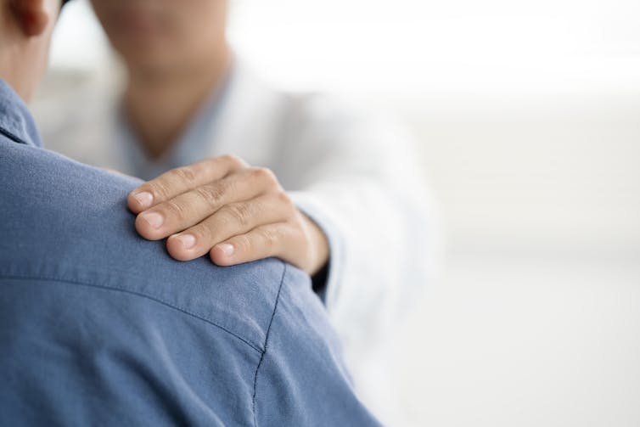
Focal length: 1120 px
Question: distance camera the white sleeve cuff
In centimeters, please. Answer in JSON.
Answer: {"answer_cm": 96.7}

